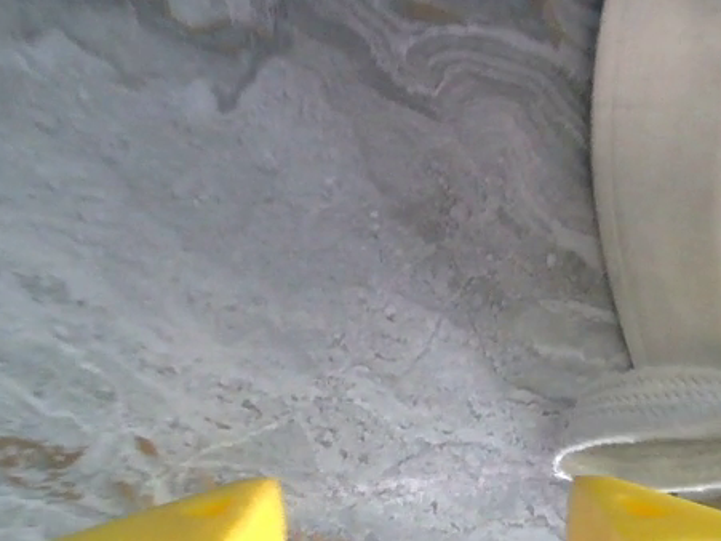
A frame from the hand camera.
How far off is point [42, 244] from whoever took this picture?
Answer:
0.109 m
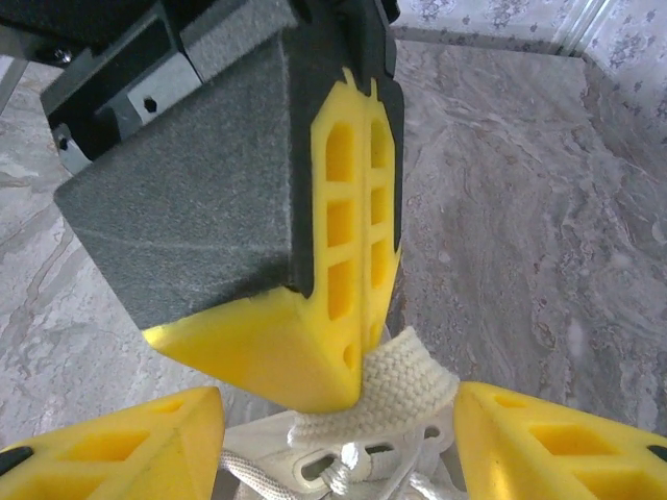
How far off is point [81, 342] from whoever took this picture?
Answer:
0.246 m
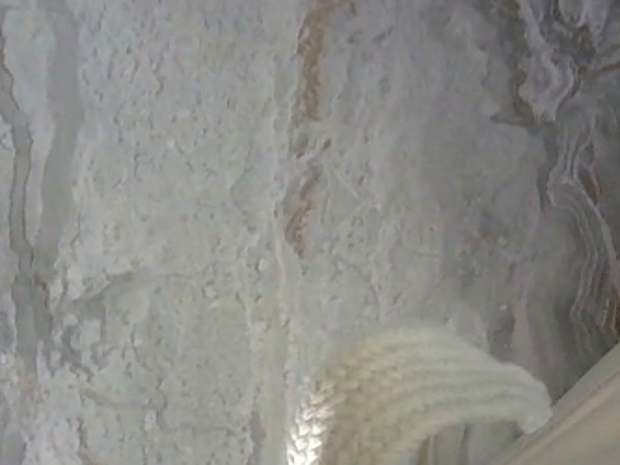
How far off is point [175, 300] from whoever took this picture?
Answer:
0.260 m
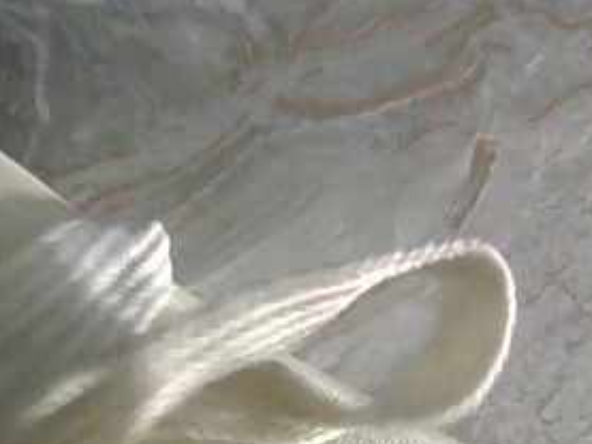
How far off is point [379, 218] from whoever took this picture?
Answer:
0.194 m
